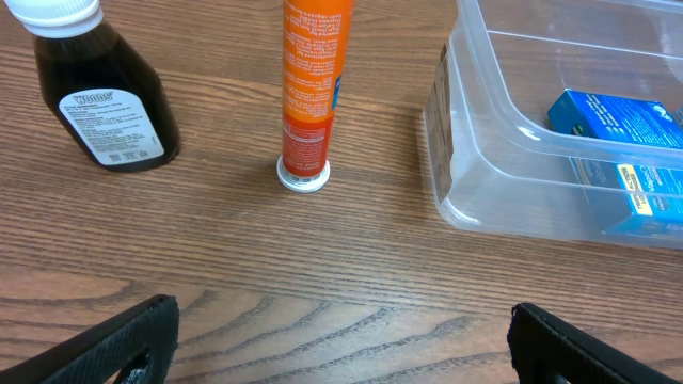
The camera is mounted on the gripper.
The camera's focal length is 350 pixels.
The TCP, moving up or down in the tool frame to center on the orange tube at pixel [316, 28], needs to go 71 millimeters up.
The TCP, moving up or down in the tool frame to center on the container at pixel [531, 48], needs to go 54 millimeters up.
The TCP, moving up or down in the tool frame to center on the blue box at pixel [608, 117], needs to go 12 millimeters up.
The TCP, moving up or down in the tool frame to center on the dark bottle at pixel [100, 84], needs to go 48 millimeters up.
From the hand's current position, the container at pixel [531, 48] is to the right.
